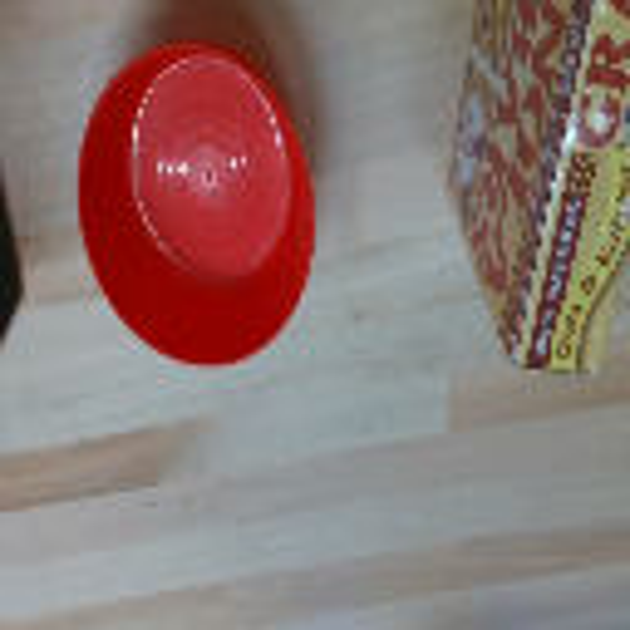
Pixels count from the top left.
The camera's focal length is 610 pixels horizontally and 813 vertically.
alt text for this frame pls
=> A red bowl and a yellow and red printed box on a light wood surface.
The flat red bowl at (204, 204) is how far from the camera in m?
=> 0.32
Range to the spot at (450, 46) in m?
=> 0.31
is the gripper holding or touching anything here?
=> No, nothing appears to be held or touched in view.
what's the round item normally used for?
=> holding food
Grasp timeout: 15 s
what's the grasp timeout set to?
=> 15 s
